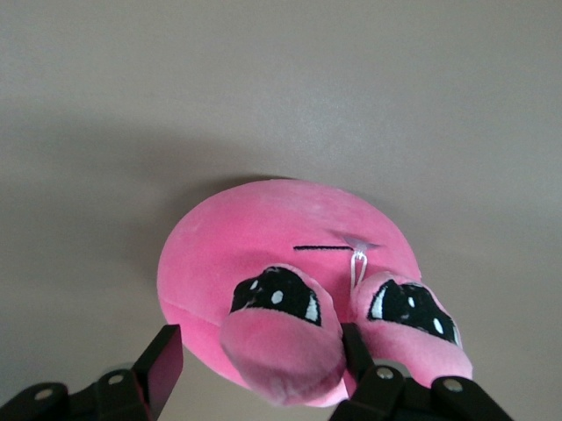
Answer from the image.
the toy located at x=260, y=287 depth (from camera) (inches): 6.1
